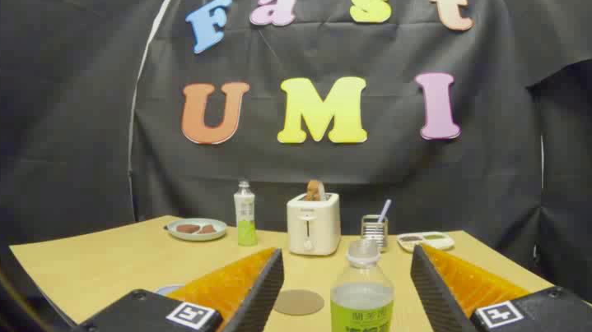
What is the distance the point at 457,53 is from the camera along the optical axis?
0.811 metres

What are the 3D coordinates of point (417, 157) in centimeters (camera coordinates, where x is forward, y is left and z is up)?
(86.0, -42.3, 2.9)

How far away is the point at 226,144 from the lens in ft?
3.415

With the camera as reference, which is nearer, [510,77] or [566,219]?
[566,219]

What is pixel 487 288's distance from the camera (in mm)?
79

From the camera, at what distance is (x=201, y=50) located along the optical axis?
1107 millimetres

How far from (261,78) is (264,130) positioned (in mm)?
251

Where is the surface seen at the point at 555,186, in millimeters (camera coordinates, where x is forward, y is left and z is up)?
(578, -870, -119)

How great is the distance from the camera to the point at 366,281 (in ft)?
0.665

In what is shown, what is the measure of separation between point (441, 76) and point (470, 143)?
315mm

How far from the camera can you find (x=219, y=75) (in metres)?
1.073

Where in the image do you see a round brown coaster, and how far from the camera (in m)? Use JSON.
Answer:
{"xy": [299, 302], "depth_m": 0.406}

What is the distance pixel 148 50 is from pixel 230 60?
58.7 centimetres

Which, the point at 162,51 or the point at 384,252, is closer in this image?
the point at 384,252

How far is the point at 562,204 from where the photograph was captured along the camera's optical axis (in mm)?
534

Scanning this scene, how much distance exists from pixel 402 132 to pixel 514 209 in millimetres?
546

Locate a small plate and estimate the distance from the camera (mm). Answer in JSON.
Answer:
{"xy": [197, 229], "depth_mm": 804}

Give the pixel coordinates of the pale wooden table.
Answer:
(88,267)

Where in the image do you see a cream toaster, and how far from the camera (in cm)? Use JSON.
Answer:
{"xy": [314, 223], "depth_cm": 65.6}

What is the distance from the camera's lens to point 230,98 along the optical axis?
1.052 meters

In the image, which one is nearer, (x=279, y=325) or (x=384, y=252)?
(x=279, y=325)
